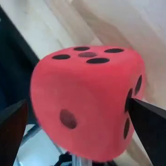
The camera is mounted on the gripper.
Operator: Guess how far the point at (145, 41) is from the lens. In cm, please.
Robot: 13.9cm.
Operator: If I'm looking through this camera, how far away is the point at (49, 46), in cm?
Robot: 20.5cm.
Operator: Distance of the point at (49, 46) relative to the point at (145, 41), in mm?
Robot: 123mm.
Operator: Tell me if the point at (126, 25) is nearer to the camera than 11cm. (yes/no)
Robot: No.
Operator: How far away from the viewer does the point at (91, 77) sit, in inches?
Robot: 3.4in.
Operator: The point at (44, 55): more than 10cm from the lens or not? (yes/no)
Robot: Yes.
